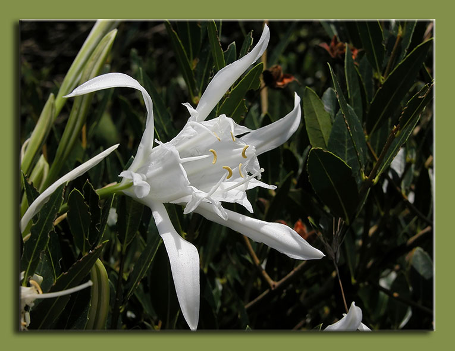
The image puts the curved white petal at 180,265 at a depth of 40 cm.
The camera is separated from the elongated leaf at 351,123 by 46 cm.
